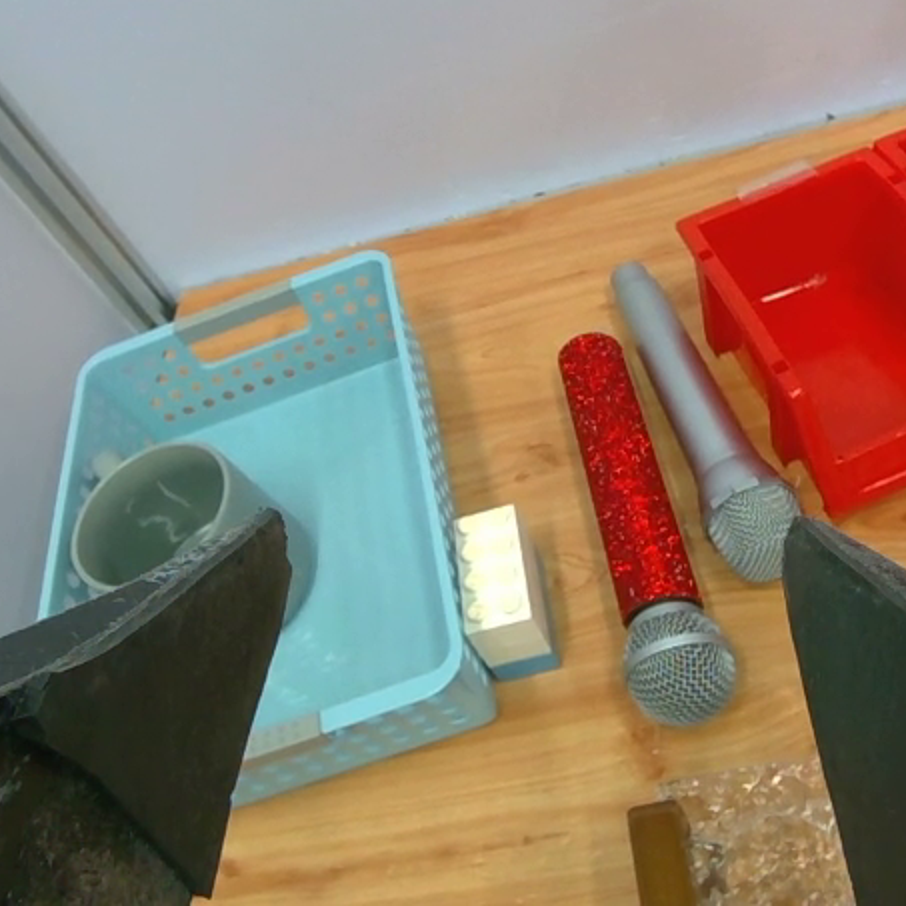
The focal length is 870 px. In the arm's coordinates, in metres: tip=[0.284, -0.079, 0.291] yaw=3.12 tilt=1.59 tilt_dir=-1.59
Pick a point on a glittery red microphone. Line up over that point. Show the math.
Glittery red microphone: pixel (631, 507)
Spot straight below the gripper: (685, 847)
Offset right in the image: about -0.016 m
Offset up in the image: about 0.166 m
Image right, in the arm's axes = (cos(yaw), sin(yaw)) = (cos(3.12), sin(3.12)) = (-1.000, 0.022)
Image up, in the arm's axes = (-sin(yaw), cos(yaw)) = (-0.022, -1.000)
Move = offset right * image right + offset up * image up = -0.016 * (-1.000, 0.022) + 0.166 * (-0.022, -1.000) = (0.012, -0.166) m
New position = tip + move = (0.284, -0.079) + (0.012, -0.166) = (0.296, -0.245) m
Distance to move = sqrt(0.012^2 + (-0.166)^2) = 0.166 m
Lined up before moving (within 0.02 m)? 0.166 >= 0.02, so no
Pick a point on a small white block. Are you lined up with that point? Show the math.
Small white block: pixel (505, 587)
Spot straight below the gripper: (685, 847)
Offset right in the image: about -0.074 m
Offset up in the image: about 0.119 m
Image right, in the arm's axes = (cos(yaw), sin(yaw)) = (cos(3.12), sin(3.12)) = (-1.000, 0.022)
Image up, in the arm's axes = (-sin(yaw), cos(yaw)) = (-0.022, -1.000)
Move = offset right * image right + offset up * image up = -0.074 * (-1.000, 0.022) + 0.119 * (-0.022, -1.000) = (0.071, -0.121) m
New position = tip + move = (0.284, -0.079) + (0.071, -0.121) = (0.355, -0.200) m
Distance to move = sqrt(0.071^2 + (-0.121)^2) = 0.140 m
Lined up (within 0.02 m)? 0.140 >= 0.02, so no
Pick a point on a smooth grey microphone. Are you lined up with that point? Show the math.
Smooth grey microphone: pixel (701, 427)
Spot straight below the gripper: (685, 847)
Offset right in the image: about 0.024 m
Offset up in the image: about 0.213 m
Image right, in the arm's axes = (cos(yaw), sin(yaw)) = (cos(3.12), sin(3.12)) = (-1.000, 0.022)
Image up, in the arm's axes = (-sin(yaw), cos(yaw)) = (-0.022, -1.000)
Move = offset right * image right + offset up * image up = 0.024 * (-1.000, 0.022) + 0.213 * (-0.022, -1.000) = (-0.029, -0.212) m
New position = tip + move = (0.284, -0.079) + (-0.029, -0.212) = (0.255, -0.291) m
Distance to move = sqrt((-0.029)^2 + (-0.212)^2) = 0.214 m
Lined up (within 0.02 m)? 0.214 >= 0.02, so no
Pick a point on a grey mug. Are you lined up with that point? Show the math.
Grey mug: pixel (161, 517)
Spot straight below the gripper: (685, 847)
Offset right in the image: about -0.275 m
Offset up in the image: about 0.188 m
Image right, in the arm's axes = (cos(yaw), sin(yaw)) = (cos(3.12), sin(3.12)) = (-1.000, 0.022)
Image up, in the arm's axes = (-sin(yaw), cos(yaw)) = (-0.022, -1.000)
Move = offset right * image right + offset up * image up = -0.275 * (-1.000, 0.022) + 0.188 * (-0.022, -1.000) = (0.271, -0.194) m
New position = tip + move = (0.284, -0.079) + (0.271, -0.194) = (0.555, -0.273) m
Distance to move = sqrt(0.271^2 + (-0.194)^2) = 0.333 m
Lined up (within 0.02 m)? 0.333 >= 0.02, so no
